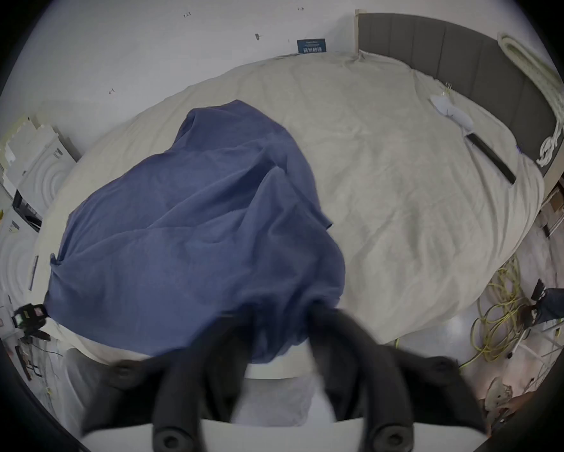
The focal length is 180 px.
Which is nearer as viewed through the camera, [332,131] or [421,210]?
[421,210]

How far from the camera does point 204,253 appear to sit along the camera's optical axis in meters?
0.203

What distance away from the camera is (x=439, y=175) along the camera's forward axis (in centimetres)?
18.4

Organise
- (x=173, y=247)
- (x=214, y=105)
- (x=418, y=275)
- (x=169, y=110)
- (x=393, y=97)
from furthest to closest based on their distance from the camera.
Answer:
(x=169, y=110)
(x=214, y=105)
(x=393, y=97)
(x=173, y=247)
(x=418, y=275)

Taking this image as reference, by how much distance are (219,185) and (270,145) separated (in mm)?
108

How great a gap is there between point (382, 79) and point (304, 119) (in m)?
0.370

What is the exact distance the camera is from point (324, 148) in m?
0.233

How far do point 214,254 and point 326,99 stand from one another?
0.362 metres

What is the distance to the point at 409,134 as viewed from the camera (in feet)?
0.758

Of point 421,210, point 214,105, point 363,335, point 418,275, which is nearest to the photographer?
point 363,335

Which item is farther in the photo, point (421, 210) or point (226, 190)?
point (226, 190)

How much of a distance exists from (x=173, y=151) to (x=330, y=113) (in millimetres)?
323

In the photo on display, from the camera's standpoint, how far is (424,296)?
12.5 centimetres

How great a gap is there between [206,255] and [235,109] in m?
0.346

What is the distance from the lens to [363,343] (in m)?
0.066

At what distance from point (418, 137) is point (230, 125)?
0.361m

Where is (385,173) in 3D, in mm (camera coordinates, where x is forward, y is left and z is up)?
(196, -129, 65)

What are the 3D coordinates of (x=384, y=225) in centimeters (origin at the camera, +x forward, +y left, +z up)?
(16.3, -10.3, 0.0)

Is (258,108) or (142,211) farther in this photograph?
(258,108)

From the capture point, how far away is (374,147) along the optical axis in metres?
0.222

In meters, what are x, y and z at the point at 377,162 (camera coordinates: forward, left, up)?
(0.206, -0.125, 0.082)

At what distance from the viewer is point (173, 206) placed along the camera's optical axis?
9.90 inches

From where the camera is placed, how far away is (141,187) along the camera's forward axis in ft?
0.963
